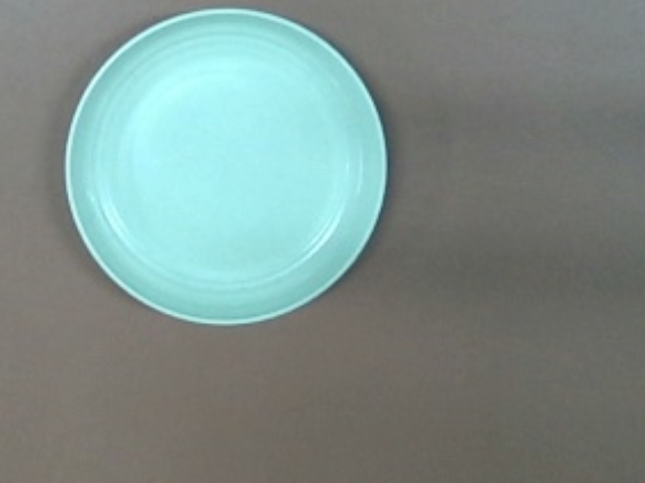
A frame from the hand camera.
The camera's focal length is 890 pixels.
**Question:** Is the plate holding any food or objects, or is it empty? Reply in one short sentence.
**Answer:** The plate is empty.

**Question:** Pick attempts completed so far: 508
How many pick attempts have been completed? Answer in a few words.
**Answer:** 508 pick attempts

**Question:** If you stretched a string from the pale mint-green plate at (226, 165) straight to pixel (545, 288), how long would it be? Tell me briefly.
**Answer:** ~22.7 cm

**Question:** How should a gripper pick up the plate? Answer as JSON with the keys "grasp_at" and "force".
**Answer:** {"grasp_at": "rim", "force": "gentle"}

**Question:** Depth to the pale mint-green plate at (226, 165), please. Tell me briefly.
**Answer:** Roughly 56.5 cm.

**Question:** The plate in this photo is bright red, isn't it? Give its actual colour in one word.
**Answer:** Mint

